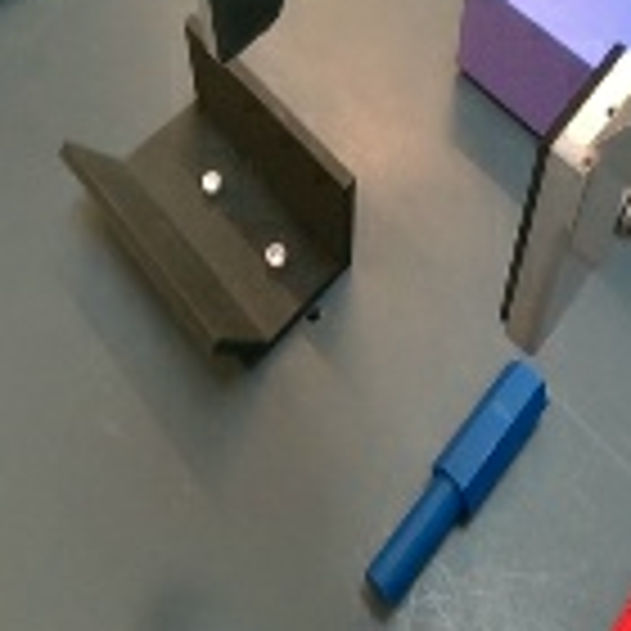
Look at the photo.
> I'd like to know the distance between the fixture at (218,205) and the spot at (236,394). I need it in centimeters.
It's about 8.1 cm.
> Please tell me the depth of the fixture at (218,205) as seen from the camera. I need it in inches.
Around 14.4 in.
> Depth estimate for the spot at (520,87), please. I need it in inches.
15.0 in, roughly.
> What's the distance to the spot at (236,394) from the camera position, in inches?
Close to 13.0 in.
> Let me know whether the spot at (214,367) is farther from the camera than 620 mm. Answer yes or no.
no
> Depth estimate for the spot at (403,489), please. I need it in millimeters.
Roughly 309 mm.
